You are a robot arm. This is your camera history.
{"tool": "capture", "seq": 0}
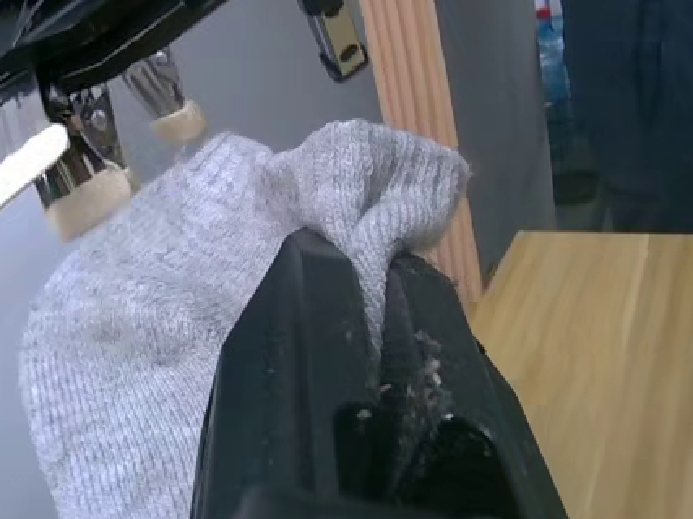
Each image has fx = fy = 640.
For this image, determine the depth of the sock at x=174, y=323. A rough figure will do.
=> Approx. 103 mm.
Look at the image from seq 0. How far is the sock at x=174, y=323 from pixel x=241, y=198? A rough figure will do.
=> Approx. 26 mm.
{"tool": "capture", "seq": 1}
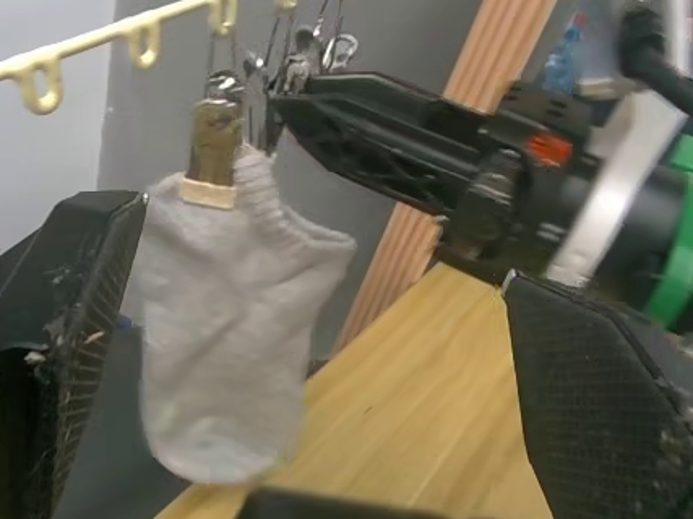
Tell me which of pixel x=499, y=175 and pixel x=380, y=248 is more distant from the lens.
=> Pixel x=380, y=248.
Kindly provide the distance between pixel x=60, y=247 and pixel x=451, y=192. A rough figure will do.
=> Approx. 143 mm.
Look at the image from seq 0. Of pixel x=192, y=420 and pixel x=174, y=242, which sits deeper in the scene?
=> Pixel x=174, y=242.
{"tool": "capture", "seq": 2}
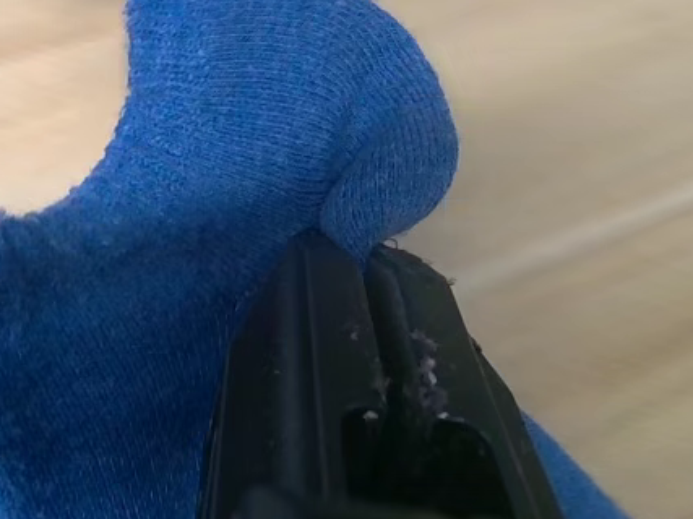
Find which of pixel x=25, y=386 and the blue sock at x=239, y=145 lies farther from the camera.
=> The blue sock at x=239, y=145.
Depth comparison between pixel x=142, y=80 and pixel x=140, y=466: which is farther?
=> Pixel x=142, y=80.
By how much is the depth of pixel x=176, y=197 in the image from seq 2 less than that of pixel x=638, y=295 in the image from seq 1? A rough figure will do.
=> 108 mm.
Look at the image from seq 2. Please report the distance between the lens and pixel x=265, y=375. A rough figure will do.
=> Approx. 67 mm.
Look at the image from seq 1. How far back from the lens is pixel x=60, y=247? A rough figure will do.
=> Approx. 73 mm.
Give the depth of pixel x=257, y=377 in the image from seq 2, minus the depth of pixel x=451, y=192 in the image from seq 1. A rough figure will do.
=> -131 mm.
